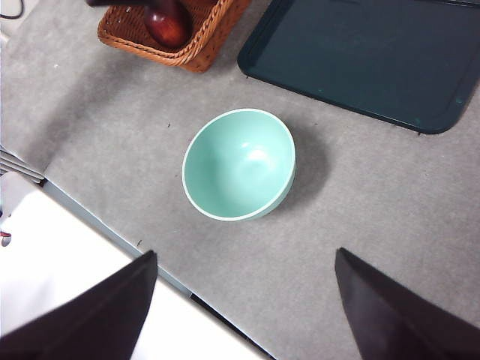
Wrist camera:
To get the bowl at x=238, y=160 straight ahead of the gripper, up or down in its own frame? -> Go down.
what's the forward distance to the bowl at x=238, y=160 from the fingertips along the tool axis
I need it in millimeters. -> 270 mm along the approach axis.
